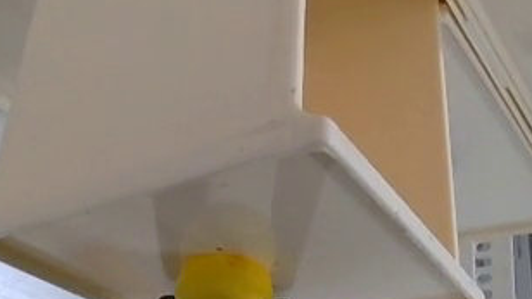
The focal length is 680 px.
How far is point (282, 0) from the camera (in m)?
0.10
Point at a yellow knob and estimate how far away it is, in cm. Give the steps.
Location: (221, 289)
Edges: (175, 296), (272, 296)
Size in pixels = 272 - 175 = 97 px
Physical size: about 1.9 cm
Distance from the camera = focal length * physical size / size in pixels = 680 * 1.9 / 97 = 13.3 cm
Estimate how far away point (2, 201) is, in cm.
12.8
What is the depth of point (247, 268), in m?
0.13
